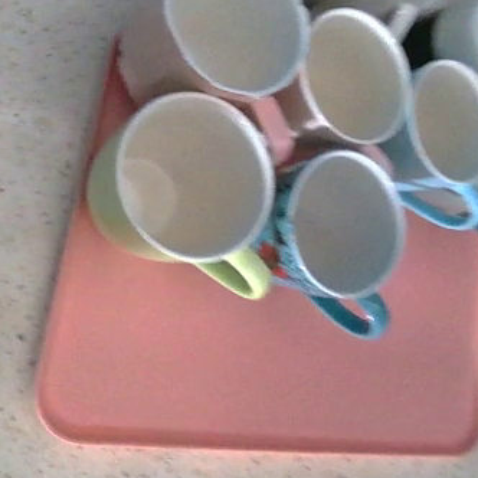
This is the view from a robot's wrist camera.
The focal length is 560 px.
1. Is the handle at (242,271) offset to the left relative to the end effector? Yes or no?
Yes.
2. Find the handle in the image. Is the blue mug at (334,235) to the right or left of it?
Right.
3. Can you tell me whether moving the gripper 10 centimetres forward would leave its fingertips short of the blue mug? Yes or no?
Yes.
